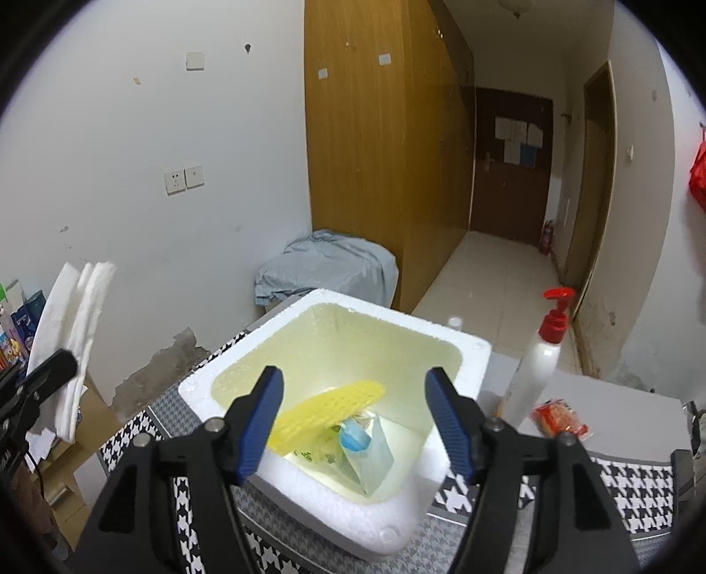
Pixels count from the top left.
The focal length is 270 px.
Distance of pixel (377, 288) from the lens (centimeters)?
The camera is 131 cm from pixel (377, 288).
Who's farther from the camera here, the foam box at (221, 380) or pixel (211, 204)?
Pixel (211, 204), I'd say.
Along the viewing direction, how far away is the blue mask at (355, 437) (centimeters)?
About 19 cm from the camera.
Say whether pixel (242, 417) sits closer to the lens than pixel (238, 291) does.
yes
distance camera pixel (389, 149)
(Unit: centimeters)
Maybe 113 cm.
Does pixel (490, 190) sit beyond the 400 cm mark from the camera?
no
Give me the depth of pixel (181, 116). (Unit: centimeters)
It's about 70 cm away.
